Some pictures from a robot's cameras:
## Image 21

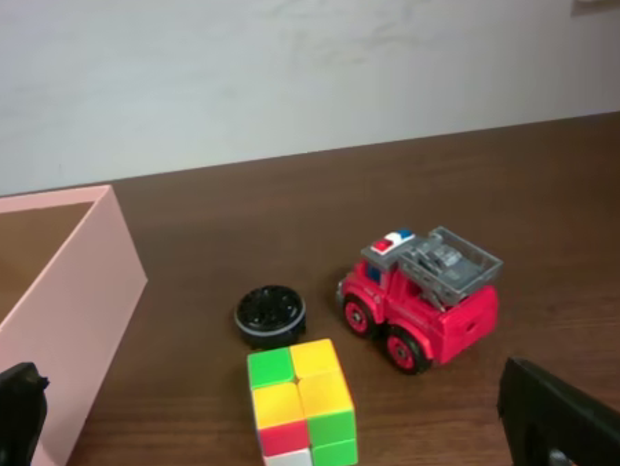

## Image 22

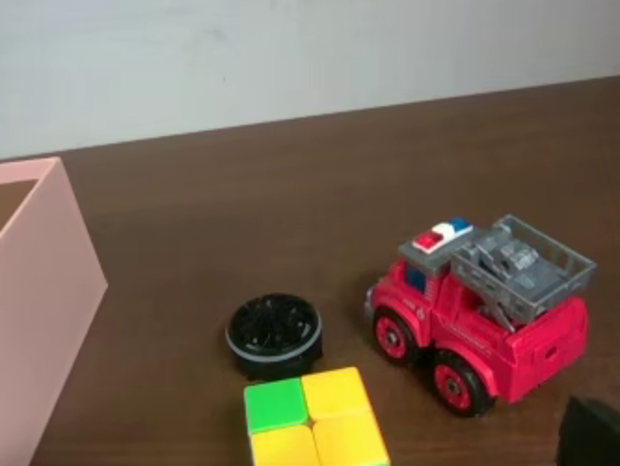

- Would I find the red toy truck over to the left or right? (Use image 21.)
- Right.
